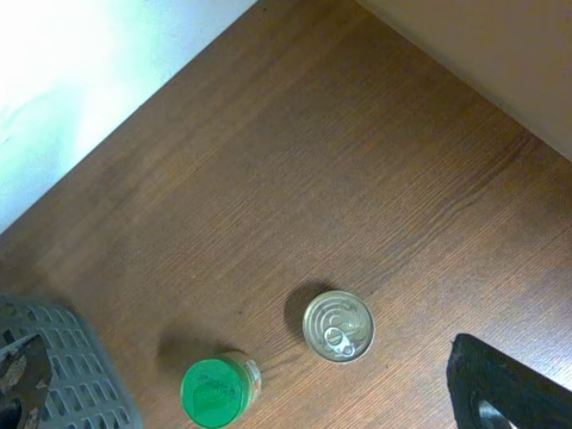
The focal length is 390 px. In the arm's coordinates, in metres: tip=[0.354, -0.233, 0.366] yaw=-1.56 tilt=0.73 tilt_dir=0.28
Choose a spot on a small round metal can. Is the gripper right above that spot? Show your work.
Small round metal can: pixel (339, 321)
Spot straight below the gripper: (325, 327)
Offset right in the picture ≈ 0.014 m
Offset up in the picture ≈ 0.007 m
Picture right, in the arm's axes = (cos(yaw), sin(yaw)) = (cos(-1.56), sin(-1.56)) = (0.011, -1.000)
Picture up, in the arm's axes = (-sin(yaw), cos(yaw)) = (1.000, 0.011)
Move = offset right × picture right + offset up × picture up = 0.014 × (0.011, -1.000) + 0.007 × (1.000, 0.011) = (0.007, -0.014) m
Target = tip + move = (0.354, -0.233) + (0.007, -0.014) = (0.361, -0.247) m
Distance to move = √(0.007² + (-0.014)²) = 0.016 m
Lined up (within 0.02 m)? 0.016 < 0.02, so yes
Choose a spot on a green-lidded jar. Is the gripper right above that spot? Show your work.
Green-lidded jar: pixel (222, 383)
Spot straight below the gripper: (325, 327)
Offset right in the picture ≈ -0.101 m
Offset up in the picture ≈ -0.053 m
Picture right, in the arm's axes = (cos(yaw), sin(yaw)) = (cos(-1.56), sin(-1.56)) = (0.011, -1.000)
Picture up, in the arm's axes = (-sin(yaw), cos(yaw)) = (1.000, 0.011)
Move = offset right × picture right + offset up × picture up = -0.101 × (0.011, -1.000) + (-0.053) × (1.000, 0.011) = (-0.054, 0.100) m
Target = tip + move = (0.354, -0.233) + (-0.054, 0.100) = (0.300, -0.133) m
Distance to move = √((-0.054)² + 0.100²) = 0.114 m
Lined up (within 0.02 m)? 0.114 ≥ 0.02, so no
